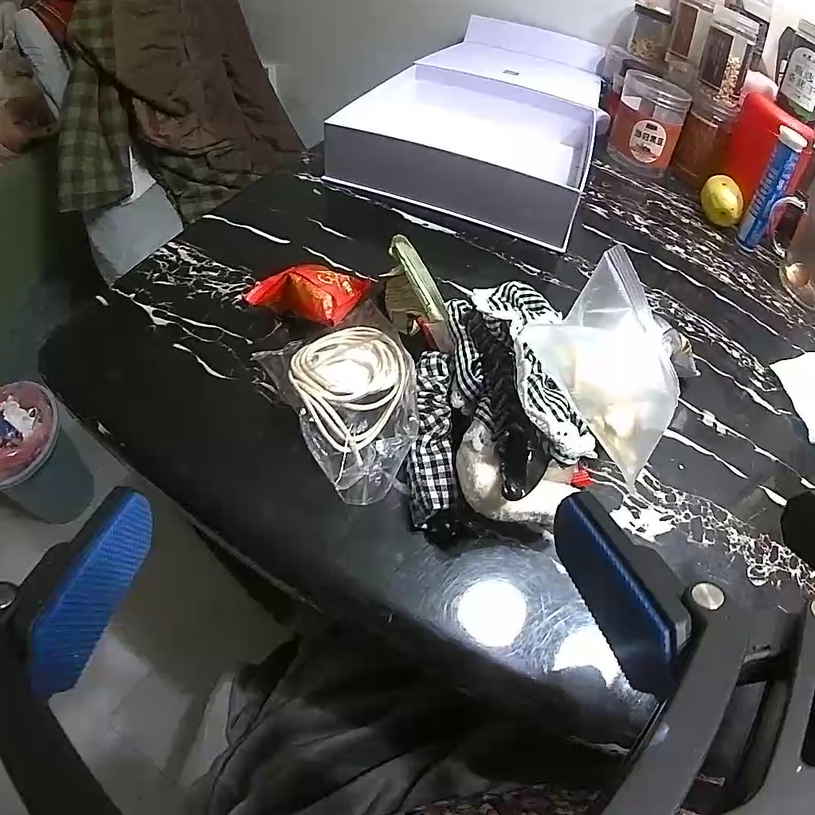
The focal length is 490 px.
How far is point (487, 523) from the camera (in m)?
0.23
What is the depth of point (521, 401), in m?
0.20
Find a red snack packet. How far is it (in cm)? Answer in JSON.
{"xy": [316, 294], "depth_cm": 28.8}
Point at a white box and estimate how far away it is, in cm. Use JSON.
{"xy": [484, 131], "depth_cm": 50.4}
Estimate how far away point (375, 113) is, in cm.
46.5
